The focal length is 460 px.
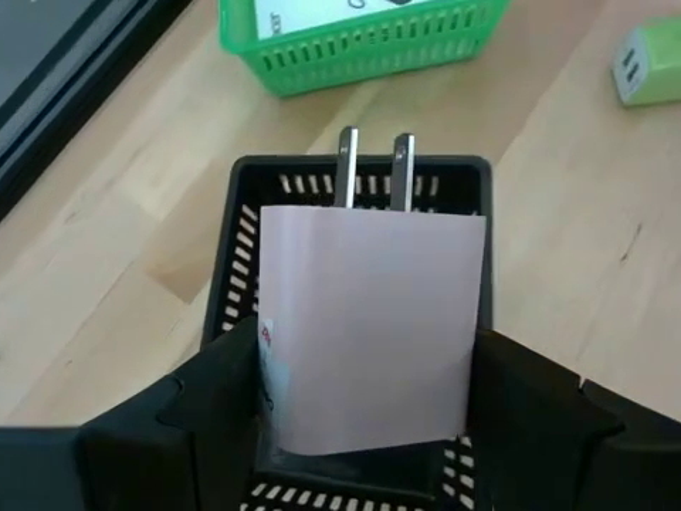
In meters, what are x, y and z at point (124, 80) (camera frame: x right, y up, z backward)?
(-0.142, 0.115, -0.289)

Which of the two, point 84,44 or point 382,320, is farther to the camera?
point 84,44

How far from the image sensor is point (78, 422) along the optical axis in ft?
0.71

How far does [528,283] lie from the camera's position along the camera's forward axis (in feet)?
0.74

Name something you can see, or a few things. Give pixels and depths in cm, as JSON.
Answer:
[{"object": "pale pink plug-in charger", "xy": [368, 334], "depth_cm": 8.3}]

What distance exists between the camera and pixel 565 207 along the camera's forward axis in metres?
0.24

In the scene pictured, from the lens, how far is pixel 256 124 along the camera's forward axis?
269 millimetres

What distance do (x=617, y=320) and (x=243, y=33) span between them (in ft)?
0.75

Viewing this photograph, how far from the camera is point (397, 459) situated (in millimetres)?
203

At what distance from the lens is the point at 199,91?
0.28 metres

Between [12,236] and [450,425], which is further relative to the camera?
[12,236]

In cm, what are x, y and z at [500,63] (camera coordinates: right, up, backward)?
(9.0, 11.0, -27.1)

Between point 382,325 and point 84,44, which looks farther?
point 84,44

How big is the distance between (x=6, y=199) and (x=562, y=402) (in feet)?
1.03

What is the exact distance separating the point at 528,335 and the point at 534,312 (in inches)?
0.44

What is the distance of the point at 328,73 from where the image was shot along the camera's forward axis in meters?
0.26

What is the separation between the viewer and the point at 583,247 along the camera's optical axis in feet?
0.75

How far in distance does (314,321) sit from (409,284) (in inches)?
0.74
